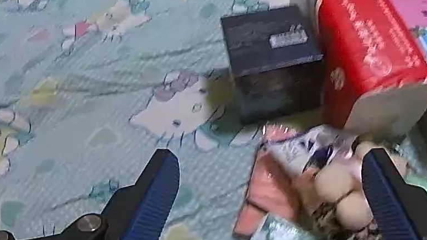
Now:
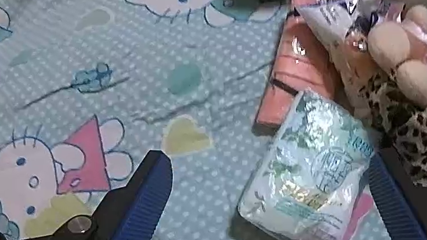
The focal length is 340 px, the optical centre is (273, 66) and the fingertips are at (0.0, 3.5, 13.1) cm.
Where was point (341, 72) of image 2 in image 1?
[301, 195]
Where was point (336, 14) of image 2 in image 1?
[296, 152]
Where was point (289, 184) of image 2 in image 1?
out of view
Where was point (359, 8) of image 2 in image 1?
[317, 142]
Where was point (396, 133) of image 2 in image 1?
out of view
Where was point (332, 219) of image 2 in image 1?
out of view
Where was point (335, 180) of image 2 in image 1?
out of view
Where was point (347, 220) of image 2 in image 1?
out of view
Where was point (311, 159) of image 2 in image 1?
out of view
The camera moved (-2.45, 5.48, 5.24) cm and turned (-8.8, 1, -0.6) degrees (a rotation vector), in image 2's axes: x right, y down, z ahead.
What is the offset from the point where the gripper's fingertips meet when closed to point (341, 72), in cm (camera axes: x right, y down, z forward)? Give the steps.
Match in image 1: (301, 195)
Lens distortion: too large to triangulate
Depth: about 19.4 cm
Right of the camera = (x - centre x) * depth / focal length = (341 - 273) * 19.4 / 340 = 3.9 cm
Down from the camera = (y - centre y) * depth / focal length = (72 - 66) * 19.4 / 340 = 0.3 cm
From the fingertips = (right, down, depth) - fingertips = (3.9, 0.3, 19.4) - (0.0, 3.5, 13.1) = (3.9, -3.2, 6.3) cm
Between the fingers? no
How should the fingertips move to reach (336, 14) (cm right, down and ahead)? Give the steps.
Match in image 1: (296, 152)
Lens distortion: small
Corrected for the turn = (296, 152) rotated by (8.8, -1, 0.6) degrees = (289, 98)
Parallax in y = 98 - 14 = 84 px
Pixels from centre = 98 - 66 = 32 px
Depth = (focal length * move down - pixels from centre * move ahead) / parallax = (340 * 5.48 - 32 * 5.24) / 84 = (1863.2 - 167.68) / 84 = 1695.52 / 84 = 20.2 cm
Right of the camera = (x - centre x) * depth / focal length = (336 - 273) * 20.2 / 340 = 3.7 cm
Down from the camera = (y - centre y) * depth / focal length = (14 - 66) * 20.2 / 340 = -3.1 cm
From the fingertips = (right, down, depth) - fingertips = (3.7, -3.1, 20.2) - (0.0, 3.5, 13.1) = (3.7, -6.6, 7.1) cm
Between the fingers? no
